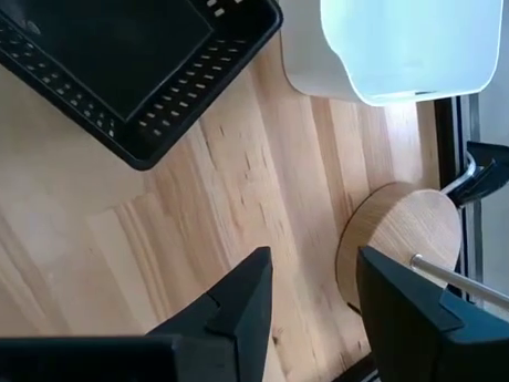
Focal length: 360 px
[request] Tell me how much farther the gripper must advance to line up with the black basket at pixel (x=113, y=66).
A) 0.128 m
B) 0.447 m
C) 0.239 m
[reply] A)
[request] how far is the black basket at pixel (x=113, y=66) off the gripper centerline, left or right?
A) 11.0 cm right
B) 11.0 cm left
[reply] B)
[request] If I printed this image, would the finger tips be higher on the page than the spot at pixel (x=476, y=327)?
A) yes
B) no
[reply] A)
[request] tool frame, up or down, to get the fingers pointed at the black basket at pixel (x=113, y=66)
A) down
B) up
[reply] B)
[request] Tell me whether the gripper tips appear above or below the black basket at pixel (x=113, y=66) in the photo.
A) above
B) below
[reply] B)
